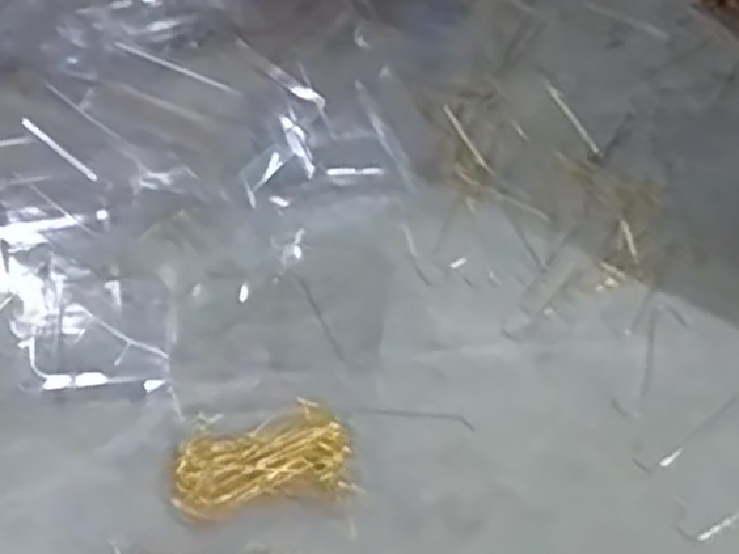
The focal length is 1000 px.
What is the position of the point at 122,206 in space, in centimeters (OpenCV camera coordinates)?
(-12.2, -3.6, 48.9)

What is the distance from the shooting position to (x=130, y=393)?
42.4 centimetres

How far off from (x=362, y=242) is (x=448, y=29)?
0.173 m

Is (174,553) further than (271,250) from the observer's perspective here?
No

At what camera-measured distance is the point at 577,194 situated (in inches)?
20.29

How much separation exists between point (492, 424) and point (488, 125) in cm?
18.5

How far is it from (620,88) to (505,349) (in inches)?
7.74

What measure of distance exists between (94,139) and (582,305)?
0.843 ft

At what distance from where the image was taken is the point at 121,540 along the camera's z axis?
1.236 feet

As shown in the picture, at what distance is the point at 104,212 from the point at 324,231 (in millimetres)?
108

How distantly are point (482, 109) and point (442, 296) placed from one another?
13.1cm

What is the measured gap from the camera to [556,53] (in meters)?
0.598

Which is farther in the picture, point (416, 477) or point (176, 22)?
point (176, 22)

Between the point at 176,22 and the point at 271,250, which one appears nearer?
the point at 271,250

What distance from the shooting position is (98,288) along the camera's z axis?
1.503 feet

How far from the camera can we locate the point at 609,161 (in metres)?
0.536

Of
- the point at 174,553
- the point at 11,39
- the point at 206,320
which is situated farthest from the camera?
the point at 11,39

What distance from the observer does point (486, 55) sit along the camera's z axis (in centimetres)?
58.5

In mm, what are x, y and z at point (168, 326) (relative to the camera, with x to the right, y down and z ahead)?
(-91, 23, 450)

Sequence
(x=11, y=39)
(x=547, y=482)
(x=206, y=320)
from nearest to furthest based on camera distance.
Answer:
(x=547, y=482)
(x=206, y=320)
(x=11, y=39)

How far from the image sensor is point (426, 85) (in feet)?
1.865

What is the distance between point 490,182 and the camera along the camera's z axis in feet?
1.707

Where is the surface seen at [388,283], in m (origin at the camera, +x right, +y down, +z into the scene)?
(0.008, 0.003, 0.476)
